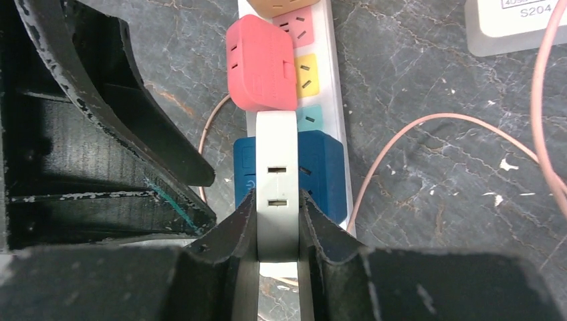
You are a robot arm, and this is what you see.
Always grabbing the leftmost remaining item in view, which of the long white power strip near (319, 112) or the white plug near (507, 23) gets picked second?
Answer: The white plug.
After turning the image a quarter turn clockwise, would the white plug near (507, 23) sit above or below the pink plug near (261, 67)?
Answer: Below.
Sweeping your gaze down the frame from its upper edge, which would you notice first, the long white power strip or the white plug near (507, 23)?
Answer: The white plug.
